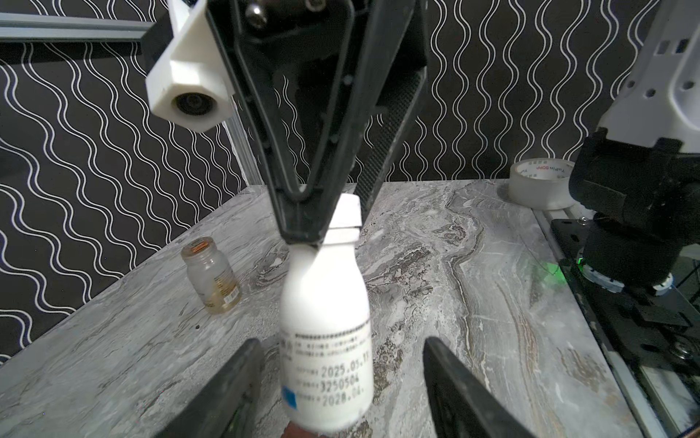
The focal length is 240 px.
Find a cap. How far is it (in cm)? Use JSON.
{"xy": [346, 218], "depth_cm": 8.4}
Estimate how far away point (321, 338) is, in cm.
7.9
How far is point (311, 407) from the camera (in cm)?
7.9
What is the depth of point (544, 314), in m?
0.258
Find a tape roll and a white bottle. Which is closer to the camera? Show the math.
Tape roll: pixel (538, 186), depth: about 38.7 cm
White bottle: pixel (326, 376), depth: about 7.8 cm
Compare the depths: 7.8 < 38.7
Answer: white bottle
